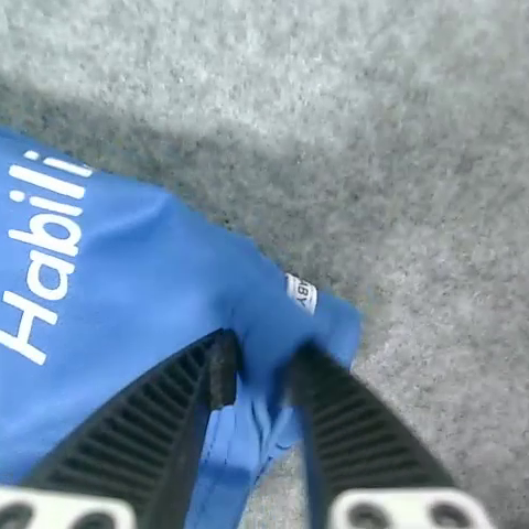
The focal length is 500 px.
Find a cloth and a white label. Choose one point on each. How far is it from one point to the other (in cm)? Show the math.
Cloth: pixel (63, 274), depth ≈ 14.5 cm
White label: pixel (300, 289), depth ≈ 15.0 cm
Offset in the image plane ≈ 6.9 cm
Depth offset = 15.0 - 14.5 = 0.5 cm
Distance = √(offset in the image plane² + depth offset²) = √(6.9² + 0.5²) = 6.9 cm
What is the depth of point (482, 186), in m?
0.163
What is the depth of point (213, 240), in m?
0.143
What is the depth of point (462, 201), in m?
0.165
